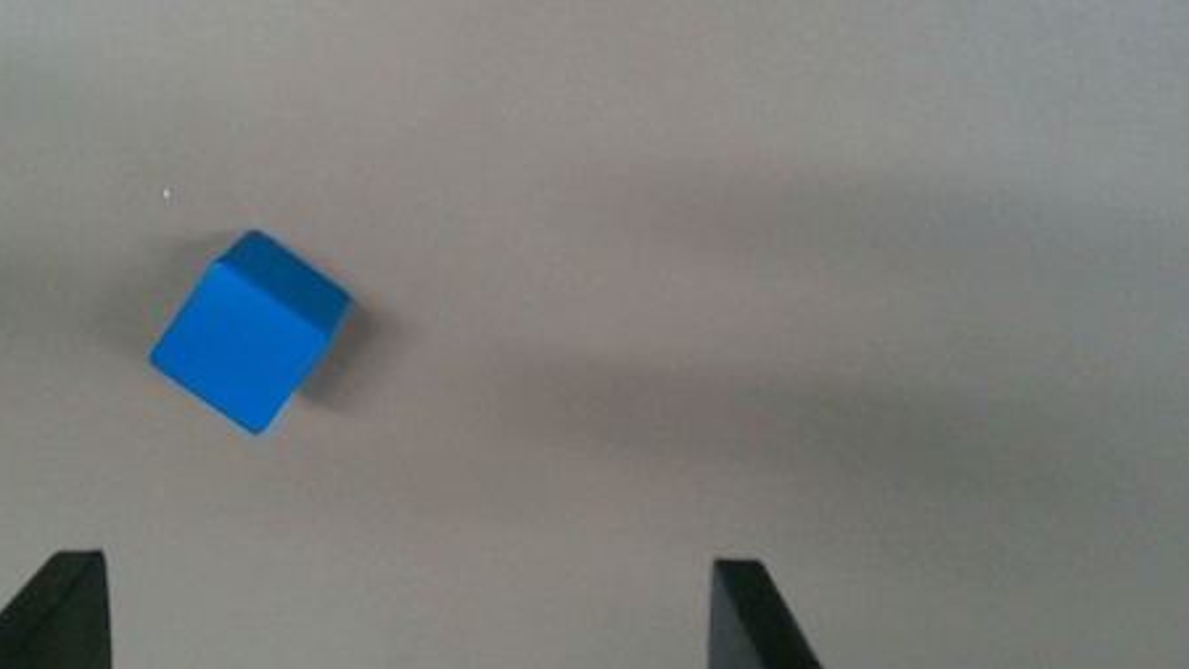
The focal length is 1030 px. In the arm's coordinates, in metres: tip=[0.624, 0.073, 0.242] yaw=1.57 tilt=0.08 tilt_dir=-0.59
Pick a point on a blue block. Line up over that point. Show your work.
Blue block: pixel (260, 313)
Where the gripper would land: (482, 246)
Offset right in the picture ≈ -0.078 m
Offset up in the picture ≈ -0.013 m
Picture right, in the arm's axes = (cos(yaw), sin(yaw)) = (cos(1.57), sin(1.57)) = (0.001, 1.000)
Picture up, in the arm's axes = (-sin(yaw), cos(yaw)) = (-1.000, 0.001)
Move = offset right × picture right + offset up × picture up = -0.078 × (0.001, 1.000) + (-0.013) × (-1.000, 0.001) = (0.013, -0.078) m
New position = tip + move = (0.624, 0.073) + (0.013, -0.078) = (0.637, -0.005) m
Length of the move = √(0.013² + (-0.078)²) = 0.079 m
Lined up to begin with (within 0.02 m)? 0.079 ≥ 0.02, so no
